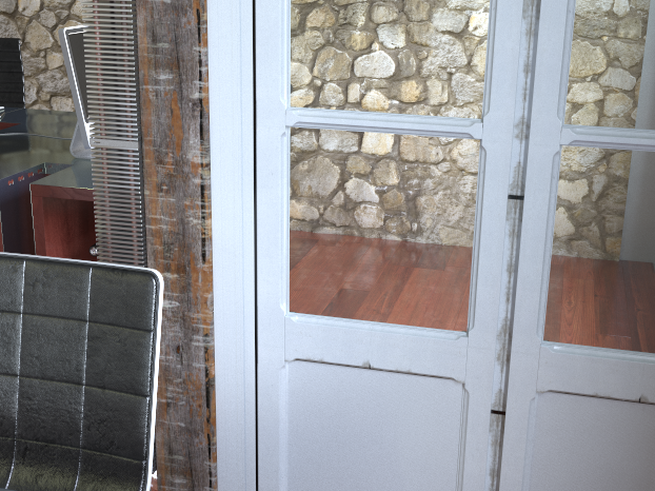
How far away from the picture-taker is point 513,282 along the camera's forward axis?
75.1 inches

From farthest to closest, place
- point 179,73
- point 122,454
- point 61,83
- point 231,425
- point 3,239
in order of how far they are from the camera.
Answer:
point 61,83 > point 3,239 > point 231,425 > point 179,73 > point 122,454

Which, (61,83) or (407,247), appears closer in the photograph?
(407,247)

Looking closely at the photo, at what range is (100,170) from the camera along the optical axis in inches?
79.9

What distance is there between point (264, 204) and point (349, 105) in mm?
279

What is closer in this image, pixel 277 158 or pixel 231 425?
pixel 277 158

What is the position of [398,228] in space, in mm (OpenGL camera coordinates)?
(147, 36, -1928)

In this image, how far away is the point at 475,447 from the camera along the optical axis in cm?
201

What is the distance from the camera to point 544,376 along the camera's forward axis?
192cm

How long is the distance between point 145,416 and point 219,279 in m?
0.40

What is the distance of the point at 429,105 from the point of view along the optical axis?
1838 millimetres

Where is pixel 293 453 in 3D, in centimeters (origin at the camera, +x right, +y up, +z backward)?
(-8, -48, -215)

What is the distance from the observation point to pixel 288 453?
7.07 feet

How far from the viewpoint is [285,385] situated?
2.10 m

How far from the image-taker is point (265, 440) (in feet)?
7.03

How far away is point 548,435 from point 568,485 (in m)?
0.12

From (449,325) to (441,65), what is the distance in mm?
539

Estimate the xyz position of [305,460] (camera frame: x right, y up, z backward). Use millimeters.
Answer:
(-50, -498, -2152)

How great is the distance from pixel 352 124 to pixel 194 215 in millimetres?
406

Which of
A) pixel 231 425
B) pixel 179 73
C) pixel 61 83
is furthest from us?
pixel 61 83

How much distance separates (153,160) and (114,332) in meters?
0.42

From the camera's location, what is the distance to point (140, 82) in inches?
77.1
